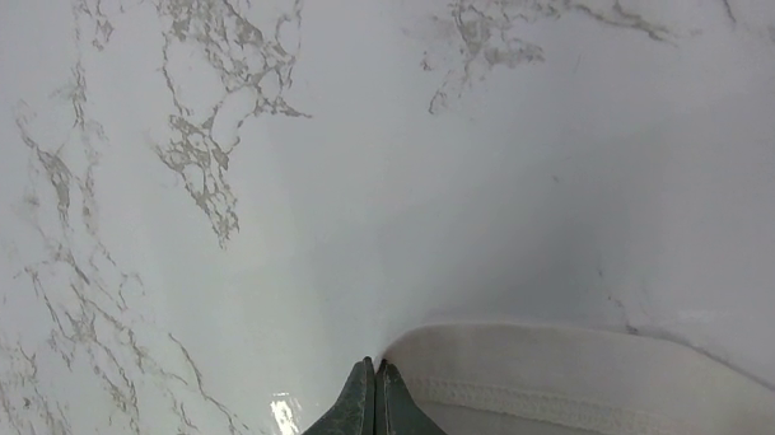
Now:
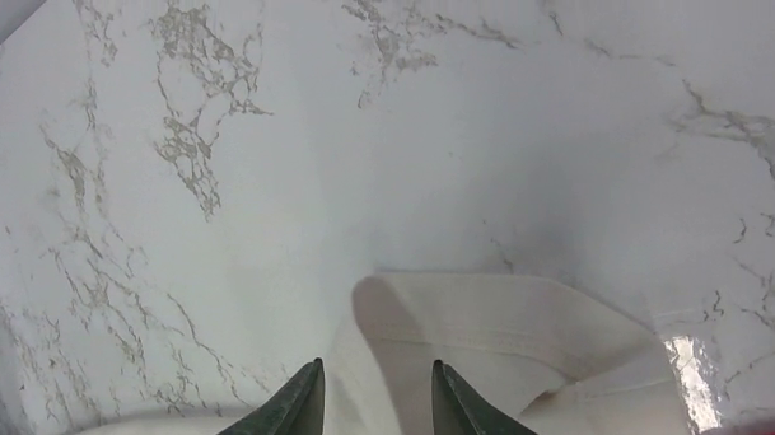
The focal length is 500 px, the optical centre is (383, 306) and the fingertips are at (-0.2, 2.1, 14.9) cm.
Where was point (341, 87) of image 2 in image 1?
[406, 85]
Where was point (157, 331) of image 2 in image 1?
[154, 376]
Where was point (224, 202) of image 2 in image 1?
[243, 225]
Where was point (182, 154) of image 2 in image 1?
[192, 163]
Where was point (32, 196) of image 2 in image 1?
[6, 204]
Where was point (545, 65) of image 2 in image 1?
[704, 63]
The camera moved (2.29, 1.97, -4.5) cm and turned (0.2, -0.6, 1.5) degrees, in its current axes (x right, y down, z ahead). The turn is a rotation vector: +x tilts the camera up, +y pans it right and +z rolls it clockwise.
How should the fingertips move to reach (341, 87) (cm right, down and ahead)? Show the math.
Match in image 1: (406, 85)
Lens distortion: small
Corrected for the turn = (406, 85) rotated by (-0.2, 0.6, -1.5) degrees = (405, 86)
Parallax in x = 405 - 341 = 64 px
Pixels from centre = 405 - 383 = 22 px
Depth = (focal length · move right - pixels from centre · move ahead) / parallax = (500 · 2.29 - 22 · (-4.5)) / 64 = (1145 - (-99)) / 64 = 1244 / 64 = 19.4 cm
Right of the camera = (x - centre x) · depth / focal length = (341 - 383) · 19.4 / 500 = -1.6 cm
Down from the camera = (y - centre y) · depth / focal length = (87 - 306) · 19.4 / 500 = -8.5 cm
From the fingertips = (right, down, depth) - fingertips = (-1.6, -8.5, 19.4) - (-0.2, 2.1, 14.9) = (-1.4, -10.6, 4.5) cm
Between the fingers? no
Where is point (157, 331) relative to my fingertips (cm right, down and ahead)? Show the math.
Match in image 1: (154, 376)
Lens distortion: small
Corrected for the turn = (154, 376) rotated by (-0.2, 0.6, -1.5) degrees = (162, 383)
Parallax in y = 383 - 331 = 52 px
Pixels from centre = 383 - 306 = 77 px
Depth = (focal length · move down - pixels from centre · move ahead) / parallax = (500 · 1.97 - 77 · (-4.5)) / 52 = (985 - (-346.5)) / 52 = 1331.5 / 52 = 25.6 cm
Right of the camera = (x - centre x) · depth / focal length = (157 - 383) · 25.6 / 500 = -11.6 cm
Down from the camera = (y - centre y) · depth / focal length = (331 - 306) · 25.6 / 500 = 1.3 cm
From the fingertips = (right, down, depth) - fingertips = (-11.6, 1.3, 25.6) - (-0.2, 2.1, 14.9) = (-11.4, -0.8, 10.7) cm
Between the fingers? no
